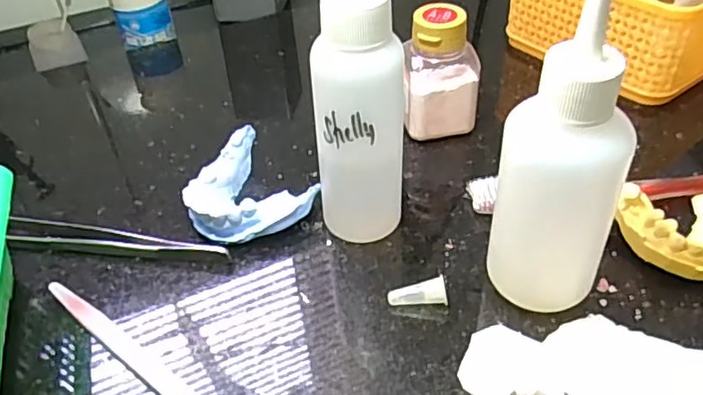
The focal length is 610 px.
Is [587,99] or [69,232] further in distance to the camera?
[69,232]

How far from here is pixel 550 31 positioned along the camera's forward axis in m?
0.406

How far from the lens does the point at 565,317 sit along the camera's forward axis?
26.3 centimetres

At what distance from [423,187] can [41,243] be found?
20.1 centimetres

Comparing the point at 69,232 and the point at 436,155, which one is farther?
the point at 436,155

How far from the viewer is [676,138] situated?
0.352 meters

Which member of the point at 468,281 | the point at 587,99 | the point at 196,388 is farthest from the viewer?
the point at 468,281

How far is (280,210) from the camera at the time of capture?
1.004ft

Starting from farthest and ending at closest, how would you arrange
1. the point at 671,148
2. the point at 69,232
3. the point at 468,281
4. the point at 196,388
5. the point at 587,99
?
the point at 671,148 → the point at 69,232 → the point at 468,281 → the point at 196,388 → the point at 587,99

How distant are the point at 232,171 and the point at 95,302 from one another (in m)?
0.097

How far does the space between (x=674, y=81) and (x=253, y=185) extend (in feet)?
0.847

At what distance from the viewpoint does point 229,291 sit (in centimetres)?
28.6

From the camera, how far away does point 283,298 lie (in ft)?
0.925

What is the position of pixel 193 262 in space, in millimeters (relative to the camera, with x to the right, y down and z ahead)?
(-78, 32, 300)

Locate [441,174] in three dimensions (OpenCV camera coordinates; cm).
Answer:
(5.0, -1.3, 34.0)

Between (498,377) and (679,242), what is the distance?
104 mm

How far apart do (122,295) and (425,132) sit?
18.6cm

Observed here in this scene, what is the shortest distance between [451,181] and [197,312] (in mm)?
150

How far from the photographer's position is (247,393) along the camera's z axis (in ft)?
0.804

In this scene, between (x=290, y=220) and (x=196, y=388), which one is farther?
(x=290, y=220)

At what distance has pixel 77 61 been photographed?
46.7cm

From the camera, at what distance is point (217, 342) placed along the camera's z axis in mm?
264

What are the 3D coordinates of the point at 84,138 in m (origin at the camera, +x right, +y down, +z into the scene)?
(-0.243, -0.054, 0.554)
